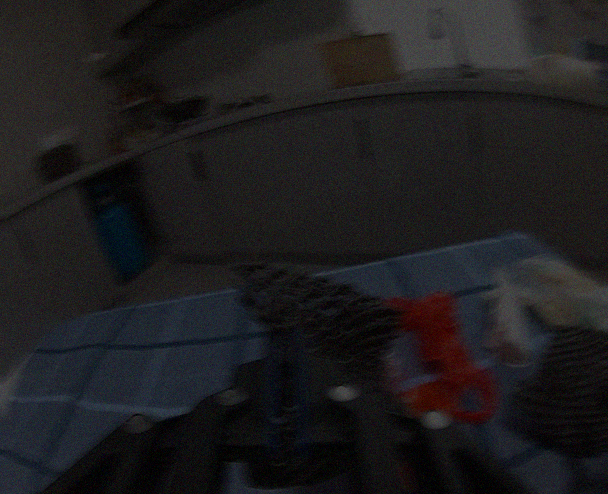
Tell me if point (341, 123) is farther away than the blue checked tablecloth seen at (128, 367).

Yes

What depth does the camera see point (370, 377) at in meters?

0.137 m

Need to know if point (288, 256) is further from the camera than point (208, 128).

Yes

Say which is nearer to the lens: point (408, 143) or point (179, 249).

Point (408, 143)

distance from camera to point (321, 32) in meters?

1.383 m

